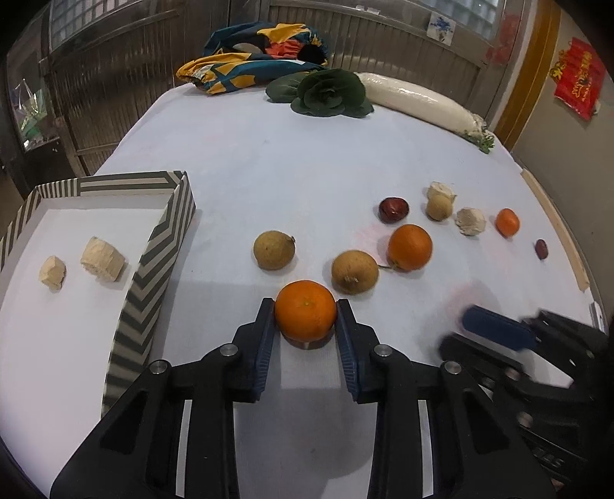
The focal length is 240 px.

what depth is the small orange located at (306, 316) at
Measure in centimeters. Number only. 10.4
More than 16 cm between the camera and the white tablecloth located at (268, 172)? Yep
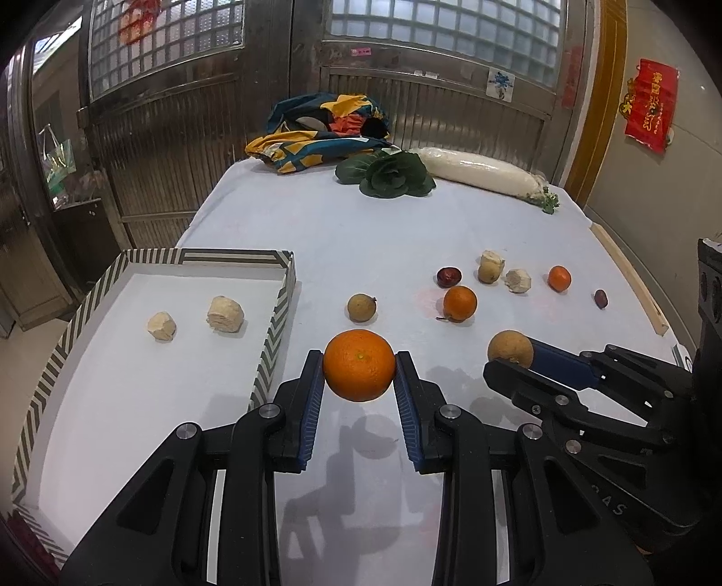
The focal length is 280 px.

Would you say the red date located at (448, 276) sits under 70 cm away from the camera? Yep
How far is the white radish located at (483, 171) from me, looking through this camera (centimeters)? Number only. 47.7
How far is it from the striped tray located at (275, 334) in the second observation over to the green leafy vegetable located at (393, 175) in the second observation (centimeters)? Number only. 36.0
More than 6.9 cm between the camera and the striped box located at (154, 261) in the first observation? Yep
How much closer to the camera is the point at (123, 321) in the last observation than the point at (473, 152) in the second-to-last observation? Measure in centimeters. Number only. 13.1
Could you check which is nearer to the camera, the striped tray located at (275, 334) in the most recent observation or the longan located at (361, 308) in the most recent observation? striped tray
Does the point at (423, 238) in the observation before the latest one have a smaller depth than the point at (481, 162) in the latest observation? Yep
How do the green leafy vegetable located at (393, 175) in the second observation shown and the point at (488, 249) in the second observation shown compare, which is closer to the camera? point at (488, 249) in the second observation shown
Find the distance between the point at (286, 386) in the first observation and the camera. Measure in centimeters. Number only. 10.7
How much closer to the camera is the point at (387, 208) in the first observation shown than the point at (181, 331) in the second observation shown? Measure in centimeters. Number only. 3.9
